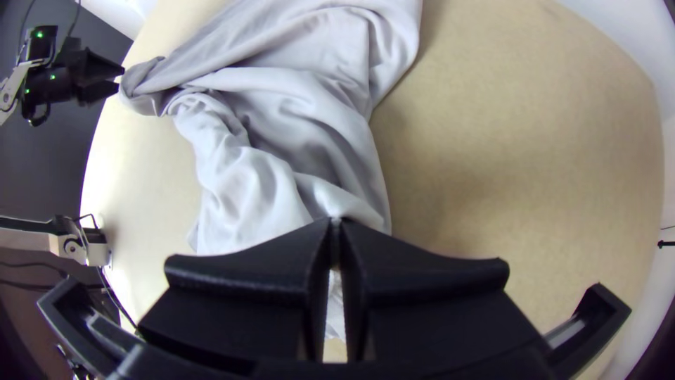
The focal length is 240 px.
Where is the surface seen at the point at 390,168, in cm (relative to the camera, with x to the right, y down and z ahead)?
(4.7, 0.7, 20.5)

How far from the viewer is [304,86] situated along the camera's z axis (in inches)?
7.74

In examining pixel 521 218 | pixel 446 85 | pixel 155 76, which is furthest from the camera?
pixel 155 76

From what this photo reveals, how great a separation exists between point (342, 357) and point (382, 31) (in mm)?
322

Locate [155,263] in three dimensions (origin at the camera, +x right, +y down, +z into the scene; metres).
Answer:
(-0.268, 0.152, 0.258)

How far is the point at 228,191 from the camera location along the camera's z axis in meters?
0.177

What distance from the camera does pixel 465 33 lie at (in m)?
0.210

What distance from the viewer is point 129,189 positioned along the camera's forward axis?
11.97 inches

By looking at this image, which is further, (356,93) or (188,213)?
(188,213)

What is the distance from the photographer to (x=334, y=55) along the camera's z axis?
221 mm

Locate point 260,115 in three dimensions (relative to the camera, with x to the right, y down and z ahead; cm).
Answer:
(-7.2, -4.3, 21.9)

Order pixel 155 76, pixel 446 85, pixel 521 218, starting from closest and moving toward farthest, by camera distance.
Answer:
pixel 521 218 → pixel 446 85 → pixel 155 76

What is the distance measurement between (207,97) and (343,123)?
154 millimetres

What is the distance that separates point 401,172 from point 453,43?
0.488ft

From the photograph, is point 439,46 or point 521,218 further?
point 439,46

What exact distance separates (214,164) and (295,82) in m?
0.098

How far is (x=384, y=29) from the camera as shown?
0.685 feet

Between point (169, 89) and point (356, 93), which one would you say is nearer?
point (356, 93)

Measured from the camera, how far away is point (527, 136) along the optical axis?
175 millimetres

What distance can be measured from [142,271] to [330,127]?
379 millimetres

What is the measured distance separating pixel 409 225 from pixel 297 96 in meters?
0.145

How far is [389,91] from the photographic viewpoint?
21.5 cm

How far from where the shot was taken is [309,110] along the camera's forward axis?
0.195 meters
